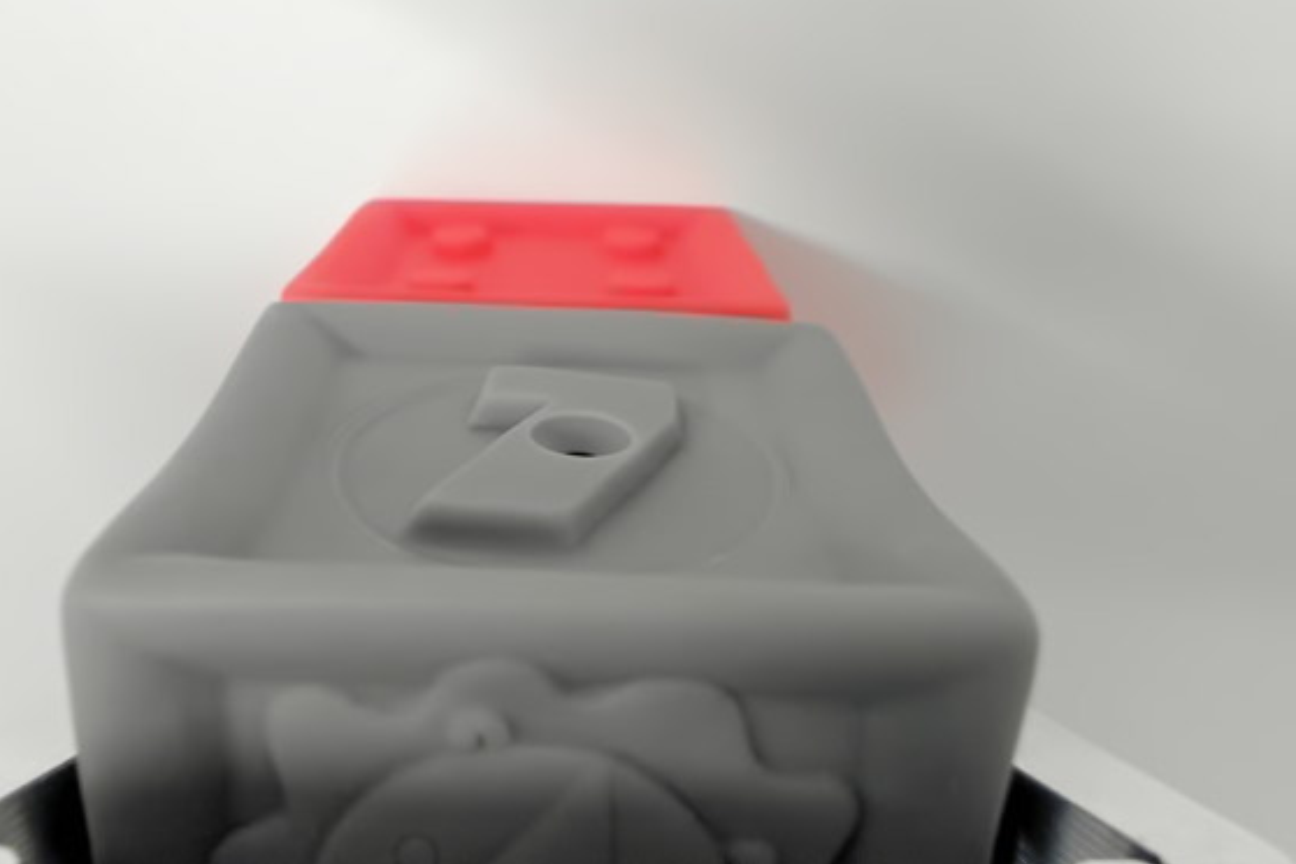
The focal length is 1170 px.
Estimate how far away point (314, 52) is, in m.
0.17
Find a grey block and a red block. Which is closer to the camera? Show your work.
Grey block: pixel (488, 588), depth ≈ 6.9 cm
Red block: pixel (447, 252), depth ≈ 14.8 cm
Compare the depths: 6.9 < 14.8
Answer: grey block
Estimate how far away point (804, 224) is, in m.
0.17
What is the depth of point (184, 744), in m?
0.07
